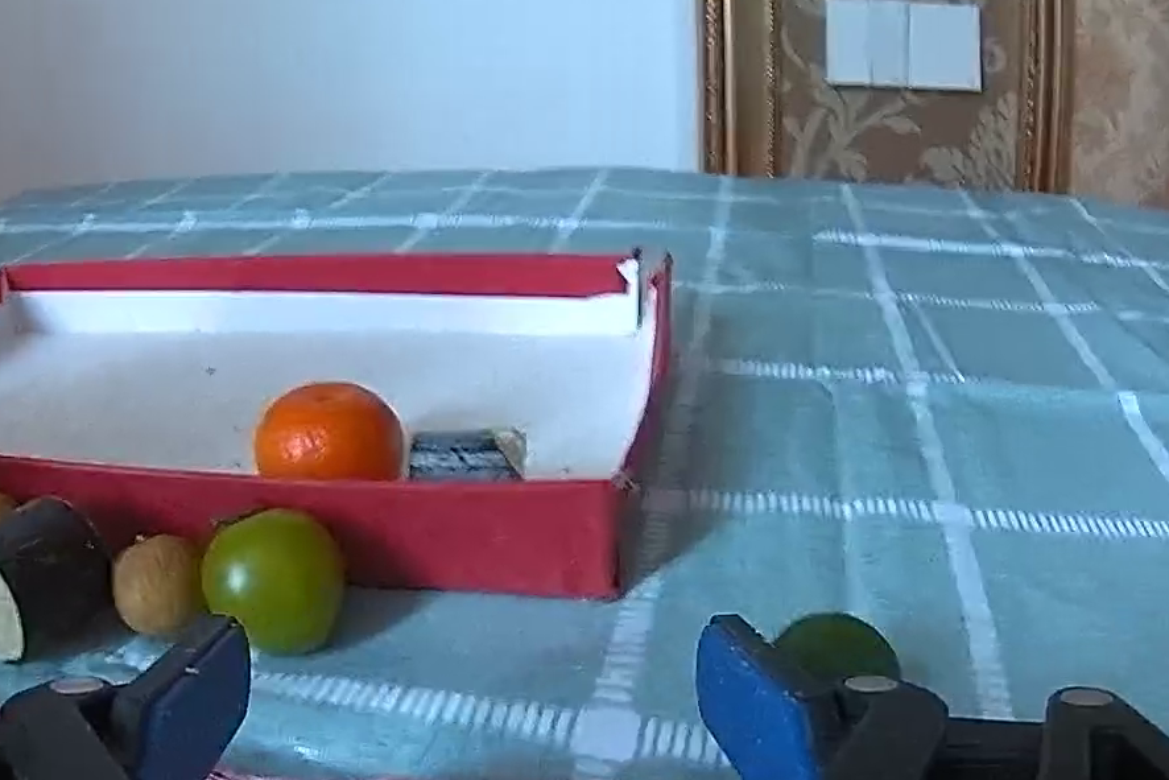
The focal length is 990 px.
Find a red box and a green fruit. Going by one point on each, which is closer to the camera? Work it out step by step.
Red box: pixel (19, 379), depth ≈ 39.8 cm
Green fruit: pixel (275, 569), depth ≈ 22.2 cm
Comparison: 22.2 < 39.8
Closer to the camera: green fruit
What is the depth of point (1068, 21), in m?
0.868
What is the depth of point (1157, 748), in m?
0.070
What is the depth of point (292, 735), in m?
0.201
